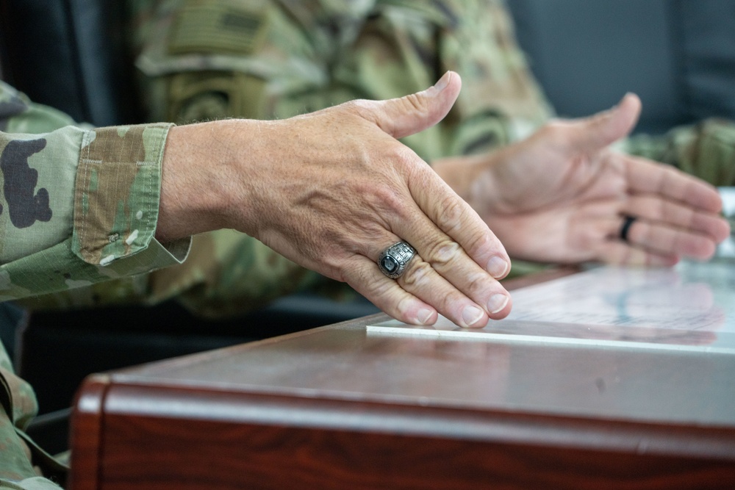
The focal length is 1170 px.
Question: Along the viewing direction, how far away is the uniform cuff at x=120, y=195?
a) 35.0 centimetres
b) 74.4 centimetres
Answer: b) 74.4 centimetres

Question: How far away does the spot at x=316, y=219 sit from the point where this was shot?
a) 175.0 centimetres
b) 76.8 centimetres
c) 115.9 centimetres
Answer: b) 76.8 centimetres

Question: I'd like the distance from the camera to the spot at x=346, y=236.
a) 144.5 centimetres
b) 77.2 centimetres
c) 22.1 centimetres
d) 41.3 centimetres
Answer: b) 77.2 centimetres

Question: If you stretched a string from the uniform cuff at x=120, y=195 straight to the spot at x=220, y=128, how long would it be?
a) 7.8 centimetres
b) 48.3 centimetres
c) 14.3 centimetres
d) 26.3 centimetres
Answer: a) 7.8 centimetres

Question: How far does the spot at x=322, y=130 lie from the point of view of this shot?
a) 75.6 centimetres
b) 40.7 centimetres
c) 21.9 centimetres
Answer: a) 75.6 centimetres

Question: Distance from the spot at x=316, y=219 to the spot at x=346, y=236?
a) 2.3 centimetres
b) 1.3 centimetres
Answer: a) 2.3 centimetres

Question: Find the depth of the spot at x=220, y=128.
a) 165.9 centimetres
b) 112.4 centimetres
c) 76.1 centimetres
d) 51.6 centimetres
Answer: c) 76.1 centimetres

